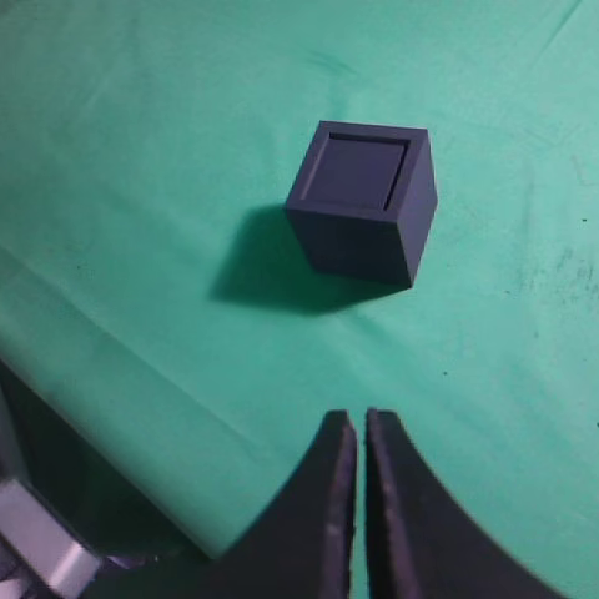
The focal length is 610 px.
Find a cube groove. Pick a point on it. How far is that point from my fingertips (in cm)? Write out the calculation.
Where the fingertips would meet: at (353, 405), depth ≈ 12.1 cm
Cube groove: at (357, 172), depth ≈ 40.8 cm
Forward = object depth - fingertip depth = 40.8 - 12.1 = 28.7 cm
Right of the fingertips ≈ 0.0 cm
Down from the fingertips ≈ -9.5 cm
Distance = √(forward² + right² + down²) = √(28.7² + 0.0² + (-9.5)²) = 30.2 cm
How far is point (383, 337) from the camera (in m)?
0.432
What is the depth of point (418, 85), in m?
0.554
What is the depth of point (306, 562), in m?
0.069
